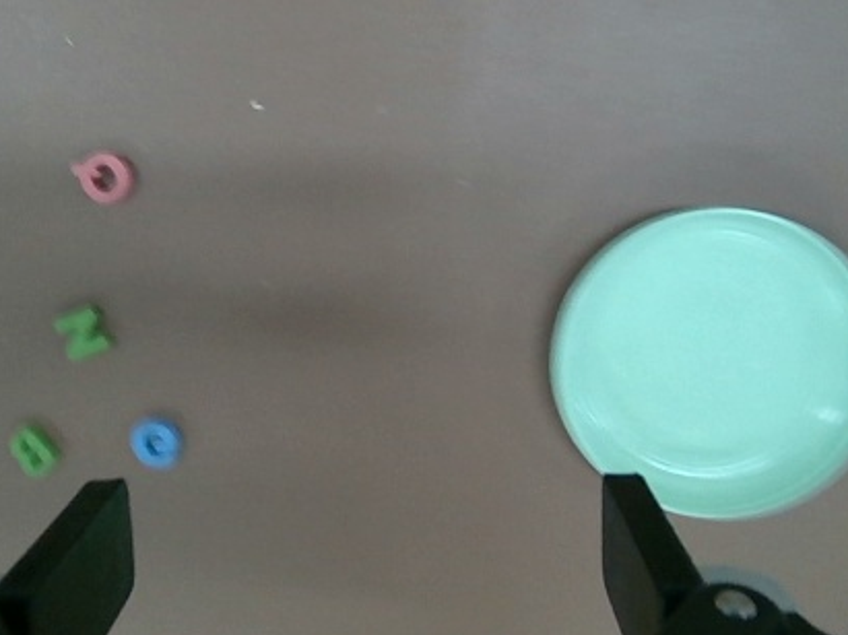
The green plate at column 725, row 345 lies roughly forty centimetres from the fingertips.
